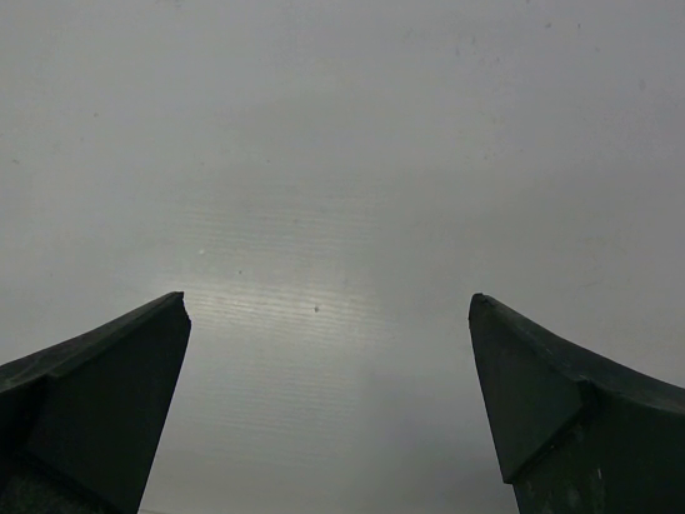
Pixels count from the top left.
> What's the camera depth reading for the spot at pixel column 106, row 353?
10.1 cm
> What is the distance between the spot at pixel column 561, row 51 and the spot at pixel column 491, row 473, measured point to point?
27.3 cm
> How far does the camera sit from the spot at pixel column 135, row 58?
39.1 cm
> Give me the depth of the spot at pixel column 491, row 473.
28.0 cm
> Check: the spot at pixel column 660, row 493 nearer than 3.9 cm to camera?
No
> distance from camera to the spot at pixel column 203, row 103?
37.0 cm
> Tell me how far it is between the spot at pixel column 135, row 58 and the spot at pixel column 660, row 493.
43.4 cm
